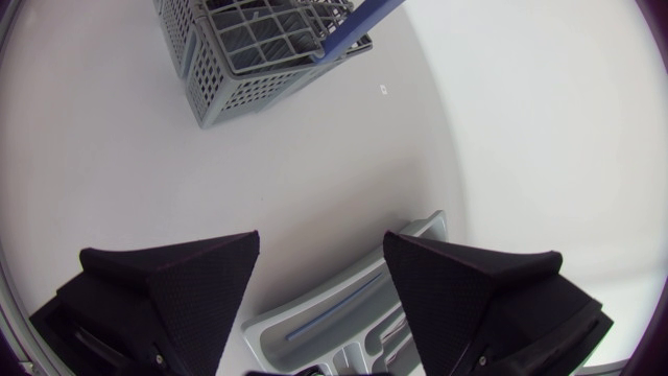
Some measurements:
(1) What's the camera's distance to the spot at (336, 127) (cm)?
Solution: 32.2 centimetres.
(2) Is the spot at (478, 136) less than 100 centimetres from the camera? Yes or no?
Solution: Yes.
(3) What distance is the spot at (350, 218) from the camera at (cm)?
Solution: 31.9 centimetres.
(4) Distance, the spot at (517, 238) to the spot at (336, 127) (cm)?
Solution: 60.9 centimetres.
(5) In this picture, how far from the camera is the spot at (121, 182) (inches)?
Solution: 6.2 inches.
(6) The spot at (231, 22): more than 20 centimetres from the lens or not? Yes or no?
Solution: No.
